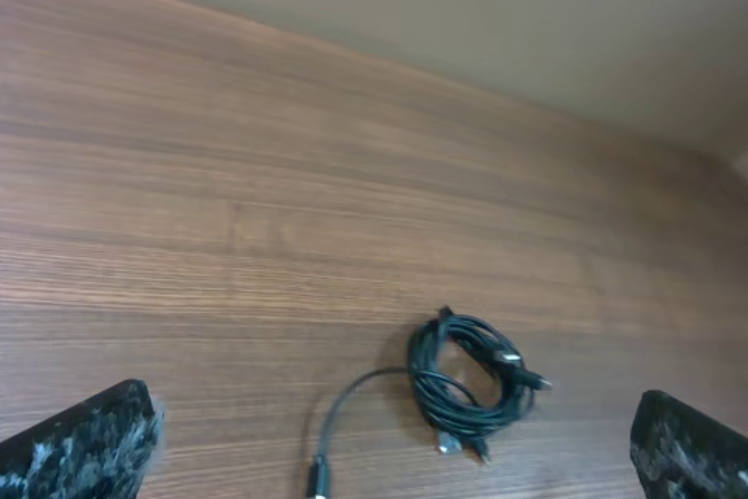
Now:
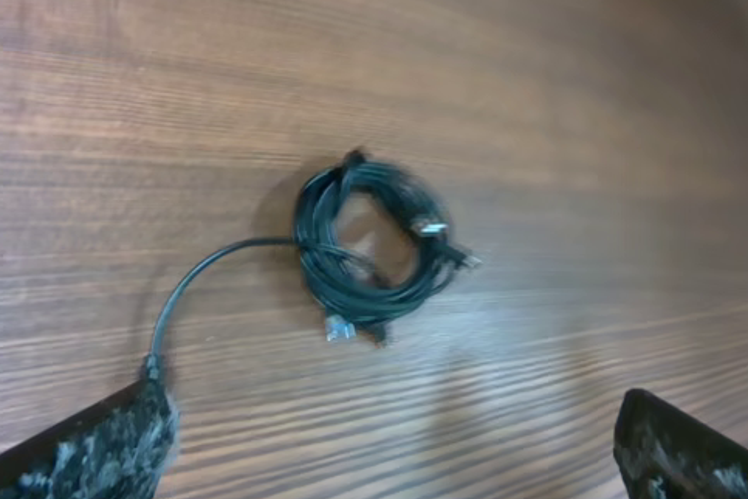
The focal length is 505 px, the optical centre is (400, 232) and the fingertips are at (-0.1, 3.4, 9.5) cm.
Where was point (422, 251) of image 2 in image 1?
[505, 382]
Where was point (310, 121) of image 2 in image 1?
[408, 291]
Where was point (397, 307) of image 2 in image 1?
[492, 421]
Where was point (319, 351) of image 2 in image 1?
[435, 463]
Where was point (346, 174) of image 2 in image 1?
[440, 325]
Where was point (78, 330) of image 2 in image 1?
[267, 438]
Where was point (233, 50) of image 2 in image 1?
[352, 248]
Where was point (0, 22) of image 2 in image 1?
[219, 240]
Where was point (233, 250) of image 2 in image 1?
[367, 378]
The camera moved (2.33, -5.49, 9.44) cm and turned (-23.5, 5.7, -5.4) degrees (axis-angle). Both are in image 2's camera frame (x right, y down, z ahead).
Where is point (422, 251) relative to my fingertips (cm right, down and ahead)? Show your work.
Same point in image 1: (505, 382)
Lens distortion: small
Without the rotation = (505, 382) rotated by (23.5, -5.7, 5.4) degrees = (446, 176)
Shift in y = 176 - 251 = -75 px
Pixels from centre = 176 - 232 = -56 px
Depth = (focal length * move down - pixels from centre * move ahead) / shift = (505 * (-5.49) - (-56) * 9.44) / (-75) = (-2772.45 - (-528.64)) / (-75) = -2243.81 / (-75) = 29.9 cm
Right of the camera = (x - centre x) * depth / focal length = (422 - 400) * 29.9 / 505 = 1.3 cm
Down from the camera = (y - centre y) * depth / focal length = (251 - 232) * 29.9 / 505 = 1.1 cm
Offset = (right, down, depth) - fingertips = (1.3, 1.1, 29.9) - (-0.1, 3.4, 9.5) = (1.4, -2.3, 20.4) cm
If I closed now, would that point be between the fingertips? no
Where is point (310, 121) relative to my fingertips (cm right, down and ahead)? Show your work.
Same point in image 1: (408, 291)
Lens distortion: small
Without the rotation = (408, 291) rotated by (23.5, -5.7, 5.4) degrees = (361, 77)
Shift in x = 361 - 310 = 51 px
Pixels from centre = 361 - 400 = -39 px
Depth = (focal length * move right - pixels from centre * move ahead) / shift = (505 * 2.33 - (-39) * 9.44) / 51 = (1176.65 - (-368.16)) / 51 = 1544.81 / 51 = 30.3 cm
Right of the camera = (x - centre x) * depth / focal length = (310 - 400) * 30.3 / 505 = -5.4 cm
Down from the camera = (y - centre y) * depth / focal length = (121 - 232) * 30.3 / 505 = -6.7 cm
Offset = (right, down, depth) - fingertips = (-5.4, -6.7, 30.3) - (-0.1, 3.4, 9.5) = (-5.3, -10.1, 20.8) cm
If I closed now, would that point be between the fingertips? no
